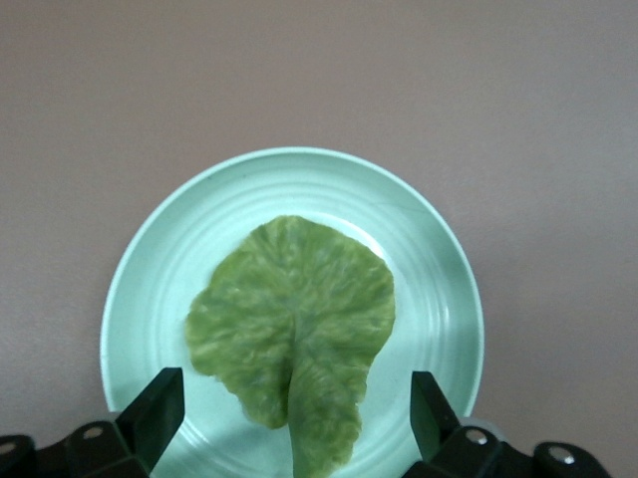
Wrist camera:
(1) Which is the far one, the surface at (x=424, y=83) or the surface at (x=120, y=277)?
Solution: The surface at (x=424, y=83).
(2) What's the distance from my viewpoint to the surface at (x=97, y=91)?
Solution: ~0.227 m.
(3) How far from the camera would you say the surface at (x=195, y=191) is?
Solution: ~0.200 m.
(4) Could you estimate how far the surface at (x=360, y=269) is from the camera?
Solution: ~0.220 m.
